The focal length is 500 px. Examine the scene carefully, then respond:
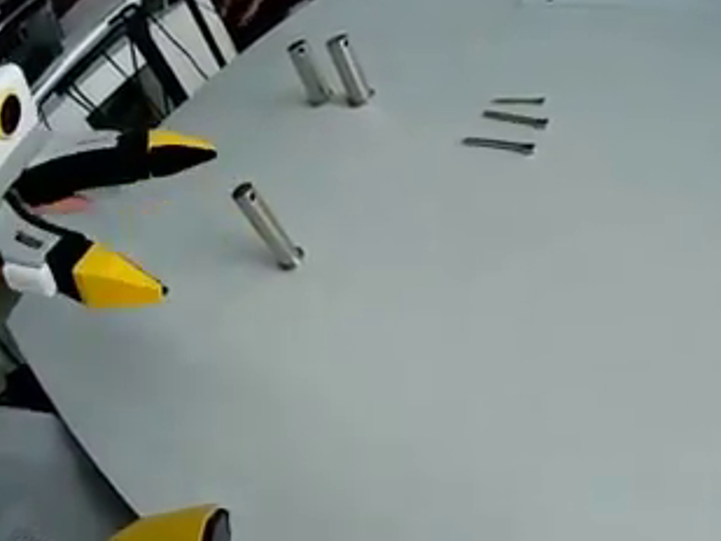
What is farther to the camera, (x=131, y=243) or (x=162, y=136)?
(x=131, y=243)

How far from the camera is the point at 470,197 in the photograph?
0.291 metres

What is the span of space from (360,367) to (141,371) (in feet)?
0.576

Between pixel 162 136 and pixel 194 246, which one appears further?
pixel 194 246

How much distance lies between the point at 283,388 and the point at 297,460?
43mm

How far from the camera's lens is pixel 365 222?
1.031 ft

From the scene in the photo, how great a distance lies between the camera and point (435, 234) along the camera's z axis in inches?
11.10

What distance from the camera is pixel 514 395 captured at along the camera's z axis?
0.651 feet

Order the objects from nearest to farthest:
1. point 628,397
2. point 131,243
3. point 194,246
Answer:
point 628,397, point 194,246, point 131,243

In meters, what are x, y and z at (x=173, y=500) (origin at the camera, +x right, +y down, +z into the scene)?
(-0.110, 0.122, 0.239)

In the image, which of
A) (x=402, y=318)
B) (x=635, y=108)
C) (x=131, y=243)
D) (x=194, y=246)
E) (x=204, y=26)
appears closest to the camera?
(x=402, y=318)

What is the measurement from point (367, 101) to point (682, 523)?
15.68 inches

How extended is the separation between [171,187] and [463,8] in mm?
383

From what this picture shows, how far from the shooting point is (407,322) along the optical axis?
248 mm

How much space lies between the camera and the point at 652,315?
0.630 ft

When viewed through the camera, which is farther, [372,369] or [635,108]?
[635,108]

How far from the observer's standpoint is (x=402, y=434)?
21.0 cm

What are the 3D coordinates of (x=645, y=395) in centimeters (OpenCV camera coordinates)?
(11.4, 5.1, 17.2)

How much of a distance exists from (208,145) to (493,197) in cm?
18.9

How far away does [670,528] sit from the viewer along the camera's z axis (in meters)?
0.134

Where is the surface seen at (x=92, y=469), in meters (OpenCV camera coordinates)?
(-0.201, 0.134, 0.295)

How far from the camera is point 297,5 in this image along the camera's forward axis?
2285mm

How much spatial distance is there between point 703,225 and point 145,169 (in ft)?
1.101
